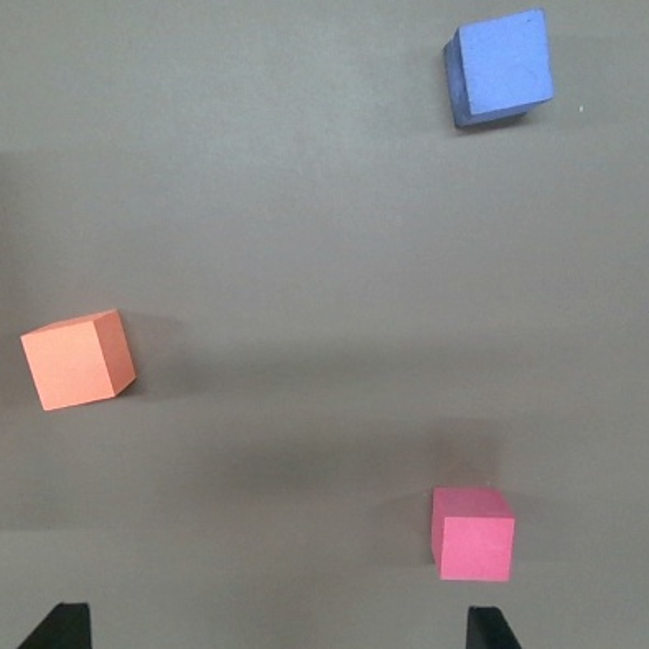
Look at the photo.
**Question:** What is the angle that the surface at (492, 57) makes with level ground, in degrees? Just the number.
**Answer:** 4

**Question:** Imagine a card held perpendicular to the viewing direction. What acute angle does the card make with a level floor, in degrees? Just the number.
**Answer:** 10

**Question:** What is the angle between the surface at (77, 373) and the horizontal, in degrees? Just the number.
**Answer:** 2

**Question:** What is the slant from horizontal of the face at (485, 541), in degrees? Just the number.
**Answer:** 1

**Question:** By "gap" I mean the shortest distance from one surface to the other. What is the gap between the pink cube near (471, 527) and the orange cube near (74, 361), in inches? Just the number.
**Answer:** 10.9

